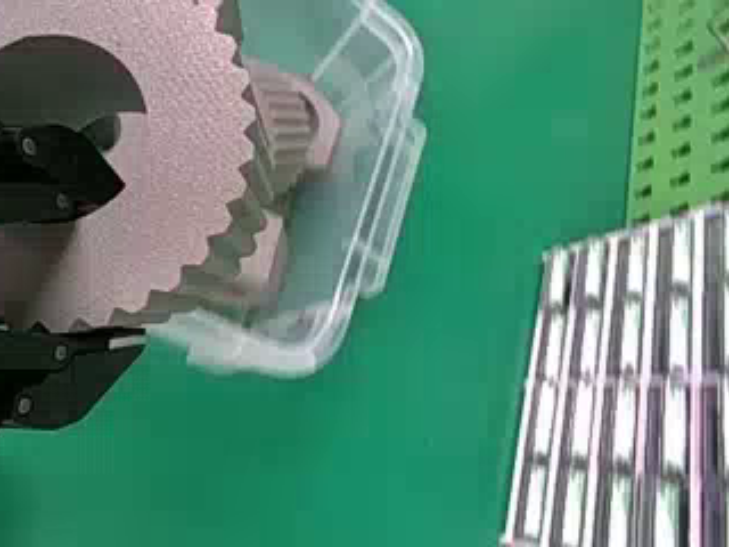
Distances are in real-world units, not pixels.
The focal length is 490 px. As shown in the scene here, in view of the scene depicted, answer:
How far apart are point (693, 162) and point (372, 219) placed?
575 millimetres

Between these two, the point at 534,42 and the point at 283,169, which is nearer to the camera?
the point at 283,169

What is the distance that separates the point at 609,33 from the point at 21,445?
95.5cm

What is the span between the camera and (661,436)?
1.334 feet

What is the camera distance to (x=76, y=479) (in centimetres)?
31.5

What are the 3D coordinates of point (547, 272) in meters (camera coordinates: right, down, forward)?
(0.217, -0.001, 0.592)

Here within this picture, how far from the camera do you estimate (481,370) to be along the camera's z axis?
0.524 m

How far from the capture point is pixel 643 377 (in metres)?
0.442

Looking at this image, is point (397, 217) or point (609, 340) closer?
point (397, 217)

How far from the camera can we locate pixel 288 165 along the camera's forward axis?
34.6cm

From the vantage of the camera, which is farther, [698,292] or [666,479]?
[698,292]

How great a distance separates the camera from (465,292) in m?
0.536

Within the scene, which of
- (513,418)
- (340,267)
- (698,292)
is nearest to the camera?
(340,267)

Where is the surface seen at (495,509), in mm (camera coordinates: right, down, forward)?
(131, 237, 495)

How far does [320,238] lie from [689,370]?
323 mm

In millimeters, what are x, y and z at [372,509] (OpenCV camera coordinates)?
(7, 205, 425)

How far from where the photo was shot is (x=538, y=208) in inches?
24.86

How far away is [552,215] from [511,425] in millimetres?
276

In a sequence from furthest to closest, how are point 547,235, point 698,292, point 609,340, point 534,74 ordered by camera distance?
1. point 534,74
2. point 547,235
3. point 609,340
4. point 698,292

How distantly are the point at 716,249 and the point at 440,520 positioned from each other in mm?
346

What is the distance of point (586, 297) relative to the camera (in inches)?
20.72

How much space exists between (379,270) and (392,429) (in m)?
0.199

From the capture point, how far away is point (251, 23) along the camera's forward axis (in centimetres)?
39.2
